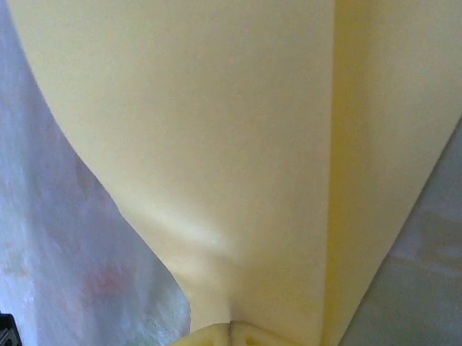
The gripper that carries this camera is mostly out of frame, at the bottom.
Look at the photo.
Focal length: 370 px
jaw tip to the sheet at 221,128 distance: 0.05 meters
